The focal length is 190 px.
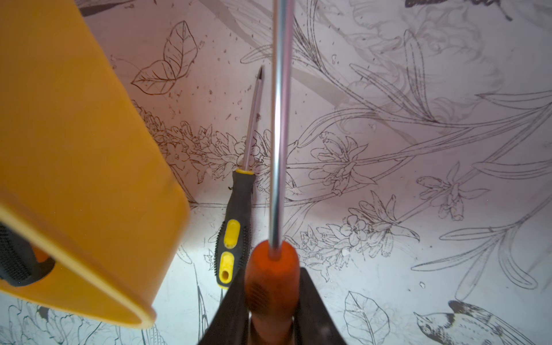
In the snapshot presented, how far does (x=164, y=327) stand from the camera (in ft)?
0.59

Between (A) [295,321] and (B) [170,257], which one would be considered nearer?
(A) [295,321]

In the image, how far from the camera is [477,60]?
0.429 ft

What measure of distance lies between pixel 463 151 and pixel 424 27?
0.09 metres

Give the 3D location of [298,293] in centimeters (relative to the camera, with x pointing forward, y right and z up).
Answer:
(7.3, 1.0, -4.4)

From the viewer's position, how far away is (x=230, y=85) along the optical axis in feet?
0.51

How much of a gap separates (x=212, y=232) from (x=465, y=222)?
0.19 meters

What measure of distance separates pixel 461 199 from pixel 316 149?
10.7 centimetres

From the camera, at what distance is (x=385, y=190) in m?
0.14

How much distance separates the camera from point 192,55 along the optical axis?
0.16 m

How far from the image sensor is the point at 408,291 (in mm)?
148

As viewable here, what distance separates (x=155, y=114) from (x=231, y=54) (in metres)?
0.08

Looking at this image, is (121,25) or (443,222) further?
(121,25)

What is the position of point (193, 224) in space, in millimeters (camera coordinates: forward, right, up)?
(168, -68, -45)

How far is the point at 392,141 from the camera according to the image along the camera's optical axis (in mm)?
142

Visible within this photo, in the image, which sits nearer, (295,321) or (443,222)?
(295,321)

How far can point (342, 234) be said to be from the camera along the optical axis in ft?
0.50

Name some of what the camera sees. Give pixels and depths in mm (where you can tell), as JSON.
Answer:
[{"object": "table", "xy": [418, 239], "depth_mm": 144}, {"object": "orange-handled screwdriver", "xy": [270, 262]}, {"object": "storage box", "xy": [75, 149]}, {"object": "yellow-black screwdriver", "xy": [236, 215], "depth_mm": 142}]
